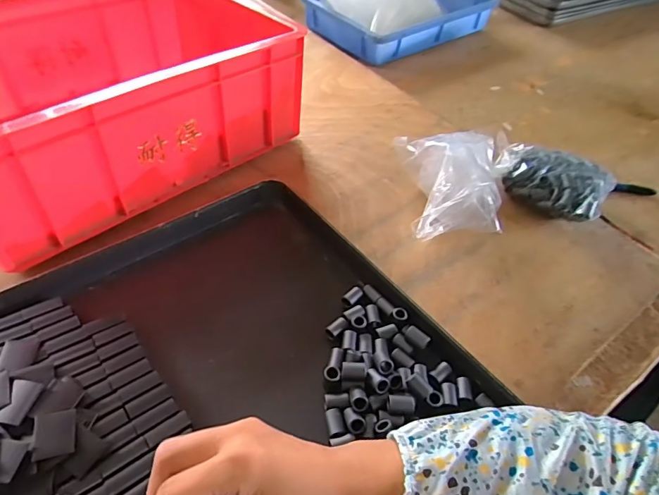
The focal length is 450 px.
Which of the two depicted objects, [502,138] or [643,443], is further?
[502,138]

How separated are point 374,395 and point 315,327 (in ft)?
0.28

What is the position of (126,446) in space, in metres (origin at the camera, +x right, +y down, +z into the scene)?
(-0.150, 0.147, 0.331)

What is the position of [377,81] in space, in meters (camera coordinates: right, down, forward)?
(0.082, -0.283, 0.767)

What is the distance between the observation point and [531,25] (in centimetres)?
98.5

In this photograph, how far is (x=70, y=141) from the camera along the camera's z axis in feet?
1.33

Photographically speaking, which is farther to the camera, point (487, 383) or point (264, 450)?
point (487, 383)

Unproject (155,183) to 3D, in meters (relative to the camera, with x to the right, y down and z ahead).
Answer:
(-0.196, -0.072, 0.505)

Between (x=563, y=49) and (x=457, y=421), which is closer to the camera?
(x=457, y=421)

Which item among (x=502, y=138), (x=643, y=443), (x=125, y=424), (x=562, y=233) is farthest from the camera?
(x=502, y=138)

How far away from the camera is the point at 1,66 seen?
0.56 meters

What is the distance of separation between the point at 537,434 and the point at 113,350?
335mm

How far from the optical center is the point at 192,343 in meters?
0.40

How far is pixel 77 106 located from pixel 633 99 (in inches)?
34.49

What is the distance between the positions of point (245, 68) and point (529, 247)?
381 mm

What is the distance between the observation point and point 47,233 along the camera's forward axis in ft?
1.46

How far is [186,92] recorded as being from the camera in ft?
1.54

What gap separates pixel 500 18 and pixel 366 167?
2.153ft

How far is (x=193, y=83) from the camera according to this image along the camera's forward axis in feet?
1.53

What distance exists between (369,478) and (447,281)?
9.99 inches

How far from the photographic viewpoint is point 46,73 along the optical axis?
1.993 feet

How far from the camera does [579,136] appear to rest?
716 mm

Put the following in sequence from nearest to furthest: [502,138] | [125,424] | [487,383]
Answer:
1. [125,424]
2. [487,383]
3. [502,138]
